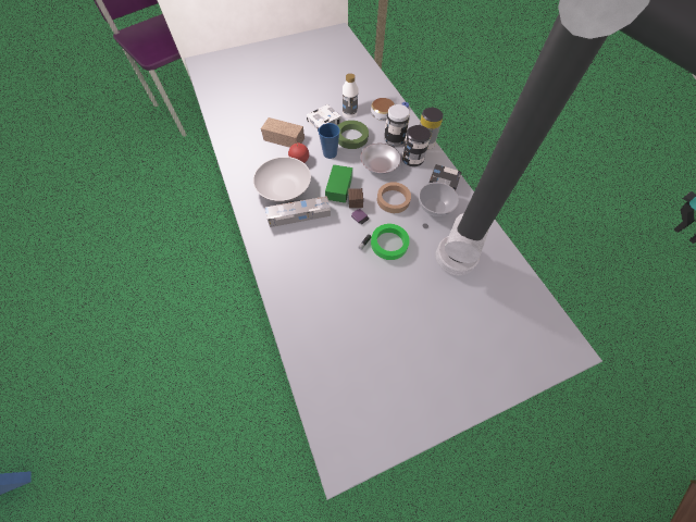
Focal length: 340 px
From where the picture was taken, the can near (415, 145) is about 1.04 metres away.
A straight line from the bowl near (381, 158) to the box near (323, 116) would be 0.26 metres long.
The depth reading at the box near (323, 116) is 1.19 metres.
